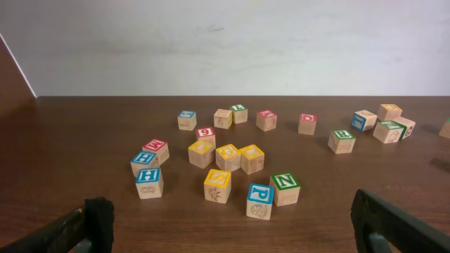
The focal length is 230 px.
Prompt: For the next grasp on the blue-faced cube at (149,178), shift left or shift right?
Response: Left

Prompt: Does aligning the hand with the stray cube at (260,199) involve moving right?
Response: Yes

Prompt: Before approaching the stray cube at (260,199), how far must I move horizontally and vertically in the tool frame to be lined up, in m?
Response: Right 0.043 m and down 0.128 m

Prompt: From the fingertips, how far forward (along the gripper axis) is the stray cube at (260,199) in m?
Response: 0.139 m

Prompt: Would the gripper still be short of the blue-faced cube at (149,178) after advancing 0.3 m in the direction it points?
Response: No

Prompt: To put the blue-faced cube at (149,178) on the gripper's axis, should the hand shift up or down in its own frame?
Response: Down

